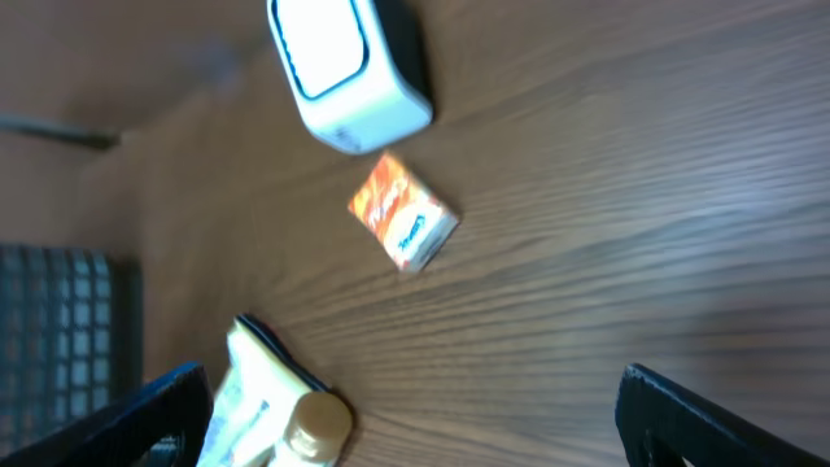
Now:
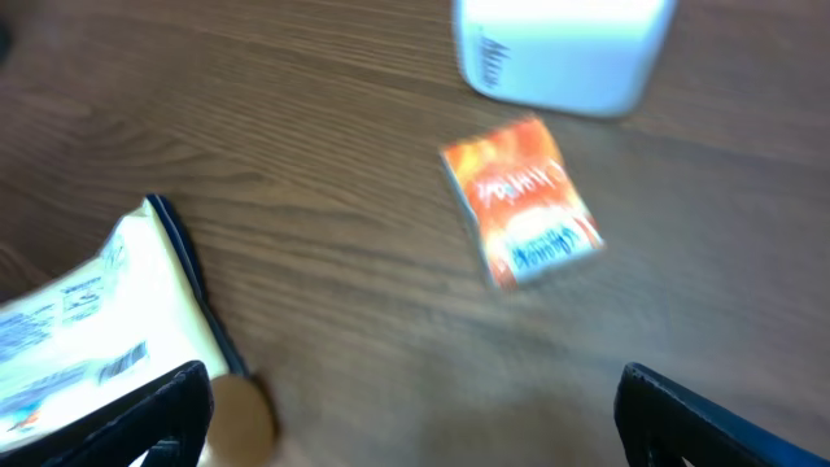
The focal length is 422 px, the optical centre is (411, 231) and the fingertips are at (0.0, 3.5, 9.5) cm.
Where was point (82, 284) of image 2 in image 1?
[230, 385]
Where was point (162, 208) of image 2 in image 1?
[245, 320]
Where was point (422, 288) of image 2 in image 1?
[386, 289]
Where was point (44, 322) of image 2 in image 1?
[223, 414]
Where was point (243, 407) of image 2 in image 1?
[326, 408]
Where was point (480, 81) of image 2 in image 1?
[352, 149]
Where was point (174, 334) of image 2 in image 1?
[276, 386]
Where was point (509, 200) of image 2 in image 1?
[383, 218]
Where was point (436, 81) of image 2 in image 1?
[339, 160]
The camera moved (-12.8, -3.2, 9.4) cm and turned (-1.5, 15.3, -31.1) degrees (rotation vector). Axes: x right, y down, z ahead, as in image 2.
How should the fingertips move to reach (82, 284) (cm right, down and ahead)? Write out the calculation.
In image 1: (230, 385)
Lens distortion: small
Without the rotation = (230, 385) rotated by (1.5, -15.3, 31.1) degrees = (16, 231)
Disparity in x = 16 − 82 = -66 px
Pixels from centre = 16 − 411 = -395 px
Depth = (focal length × move right − pixels from centre × move ahead) / disparity = (422 × (-12.8) − (-395) × 9.4) / (-66) = (-5401.6 − (-3713)) / (-66) = -1688.6 / (-66) = 25.6 cm
Right of the camera ≈ -20.2 cm
Down from the camera ≈ 3.3 cm
From the fingertips = (right, down, depth) − fingertips = (-20.2, 3.3, 25.6) − (0.0, 3.5, 9.5) = (-20.2, -0.2, 16.1) cm
Between the fingers? no
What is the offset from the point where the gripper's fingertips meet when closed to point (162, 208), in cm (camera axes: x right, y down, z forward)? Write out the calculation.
In image 1: (245, 320)
Lens distortion: small
Without the rotation = (245, 320) rotated by (1.5, -15.3, 31.1) degrees = (77, 175)
Disparity in x = 77 − 162 = -85 px
Pixels from centre = 77 − 411 = -334 px
Depth = (focal length × move right − pixels from centre × move ahead) / disparity = (422 × (-12.8) − (-334) × 9.4) / (-85) = (-5401.6 − (-3139.6)) / (-85) = -2262 / (-85) = 26.6 cm
Right of the camera = (x − centre x) × depth / focal length = (162 − 411) × 26.6 / 422 = -15.7 cm
Down from the camera = (y − centre y) × depth / focal length = (208 − 231) × 26.6 / 422 = -1.4 cm
From the fingertips = (right, down, depth) − fingertips = (-15.7, -1.4, 26.6) − (0.0, 3.5, 9.5) = (-15.7, -4.9, 17.1) cm
Between the fingers? no
